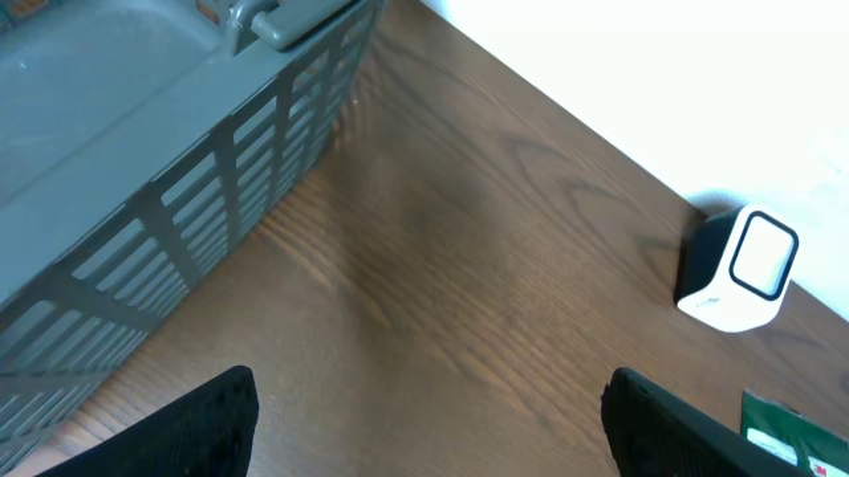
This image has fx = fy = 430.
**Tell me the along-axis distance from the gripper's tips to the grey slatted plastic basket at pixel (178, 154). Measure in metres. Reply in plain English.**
The approach depth from the fingertips to the grey slatted plastic basket is about 0.040 meters.

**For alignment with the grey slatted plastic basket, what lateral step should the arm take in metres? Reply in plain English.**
Measured left/right from the fingertips, the grey slatted plastic basket sits 0.065 meters to the left.

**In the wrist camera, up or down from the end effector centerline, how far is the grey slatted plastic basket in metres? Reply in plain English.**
In the wrist camera image, the vertical offset of the grey slatted plastic basket from the gripper's pointing line is 0.043 meters up.

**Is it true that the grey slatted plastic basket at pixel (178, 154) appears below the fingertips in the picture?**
No.

